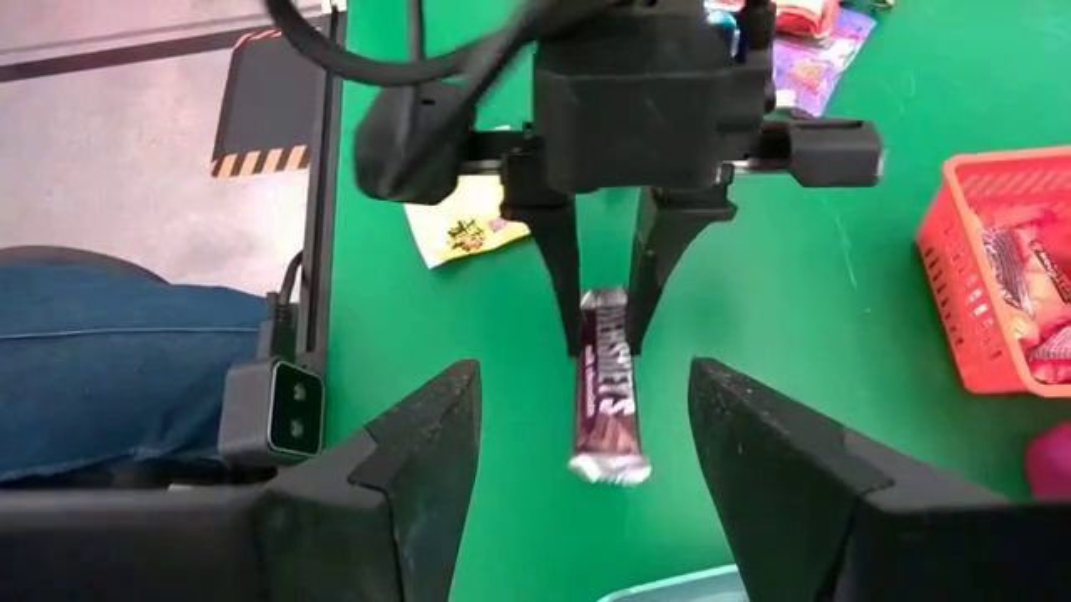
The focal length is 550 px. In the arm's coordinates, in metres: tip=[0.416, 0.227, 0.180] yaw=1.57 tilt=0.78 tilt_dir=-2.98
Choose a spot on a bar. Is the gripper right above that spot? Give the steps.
Bar: pixel (604, 402)
Where the gripper would land: (606, 462)
Error right in the picture ≈ 0.001 m
Error up in the picture ≈ 0.023 m
Picture right, in the arm's axes = (cos(yaw), sin(yaw)) = (cos(1.57), sin(1.57)) = (0.001, 1.000)
Picture up, in the arm's axes = (-sin(yaw), cos(yaw)) = (-1.000, 0.001)
Move = error right × picture right + error up × picture up = 0.001 × (0.001, 1.000) + 0.023 × (-1.000, 0.001) = (-0.023, 0.001) m
Goal = tip + move = (0.416, 0.227) + (-0.023, 0.001) = (0.393, 0.228) m
Length of the move = √((-0.023)² + 0.001²) = 0.023 m
Lined up (within 0.02 m)? 0.023 ≥ 0.02, so no
